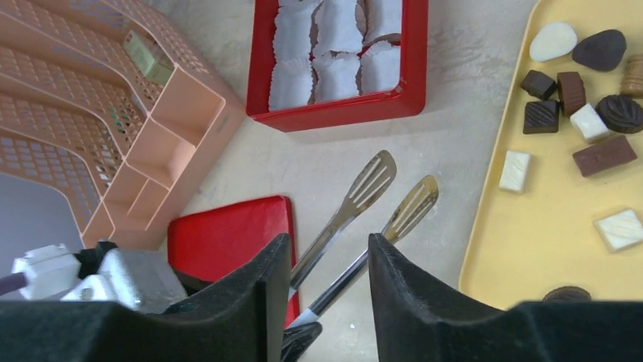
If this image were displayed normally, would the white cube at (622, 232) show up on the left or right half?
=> Right
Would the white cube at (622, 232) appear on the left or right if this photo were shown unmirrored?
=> Right
